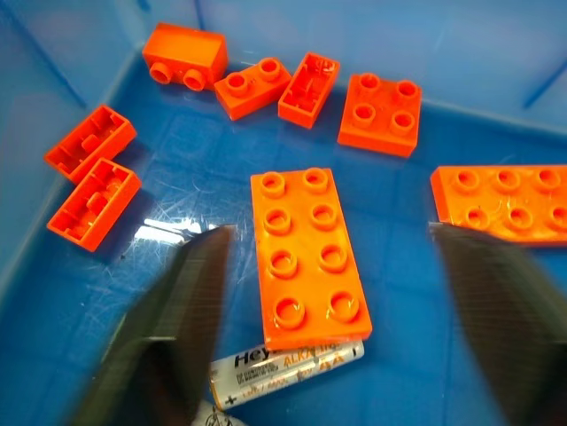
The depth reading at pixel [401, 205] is 5.7 inches.
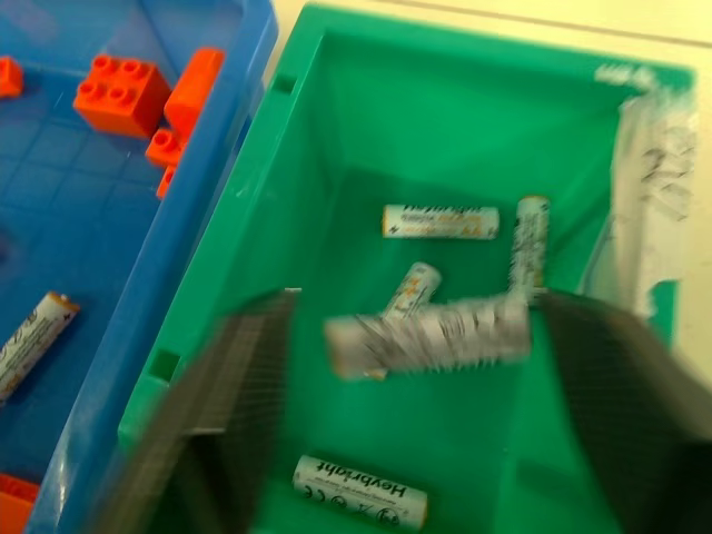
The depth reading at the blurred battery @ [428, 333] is 4.2 inches.
